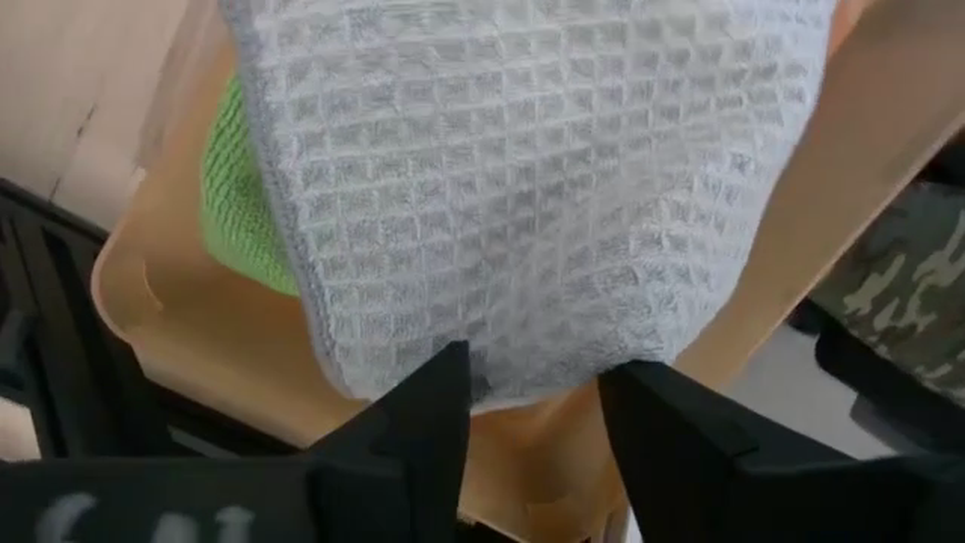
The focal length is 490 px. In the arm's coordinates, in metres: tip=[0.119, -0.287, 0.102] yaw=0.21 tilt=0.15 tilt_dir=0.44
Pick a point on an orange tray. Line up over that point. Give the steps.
Orange tray: at (198, 376)
Where the gripper would land: (532, 361)
Offset right in the image ≈ -0.095 m
Offset up in the image ≈ -0.024 m
Image right, in the arm's axes = (cos(yaw), sin(yaw)) = (cos(0.21), sin(0.21)) = (0.978, 0.208)
Image up, in the arm's axes = (-sin(yaw), cos(yaw)) = (-0.208, 0.978)
Move = offset right × image right + offset up × image up = -0.095 × (0.978, 0.208) + (-0.024) × (-0.208, 0.978) = (-0.088, -0.043) m
New position = tip + move = (0.119, -0.287) + (-0.088, -0.043) = (0.031, -0.330) m
Length of the move = √((-0.088)² + (-0.043)²) = 0.098 m
Already lined up (within 0.02 m)? 0.098 ≥ 0.02, so no
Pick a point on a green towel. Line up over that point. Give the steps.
Green towel: at (248, 211)
Where the gripper would land: (532, 361)
Offset right in the image ≈ -0.077 m
Offset up in the image ≈ 0.025 m
Image right, in the arm's axes = (cos(yaw), sin(yaw)) = (cos(0.21), sin(0.21)) = (0.978, 0.208)
Image up, in the arm's axes = (-sin(yaw), cos(yaw)) = (-0.208, 0.978)
Move = offset right × image right + offset up × image up = -0.077 × (0.978, 0.208) + 0.025 × (-0.208, 0.978) = (-0.081, 0.008) m
New position = tip + move = (0.119, -0.287) + (-0.081, 0.008) = (0.038, -0.279) m
Length of the move = √((-0.081)² + 0.008²) = 0.081 m
Already lined up (within 0.02 m)? 0.081 ≥ 0.02, so no
